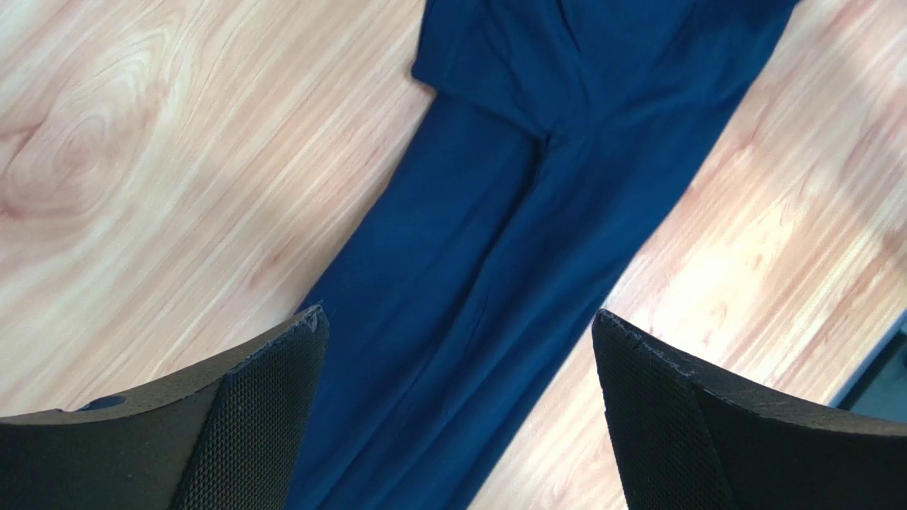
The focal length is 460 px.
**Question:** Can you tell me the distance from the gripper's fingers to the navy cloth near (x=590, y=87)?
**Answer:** 7.7 in

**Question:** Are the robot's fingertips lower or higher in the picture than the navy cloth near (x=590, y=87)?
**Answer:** lower

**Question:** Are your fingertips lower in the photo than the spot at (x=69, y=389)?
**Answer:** no

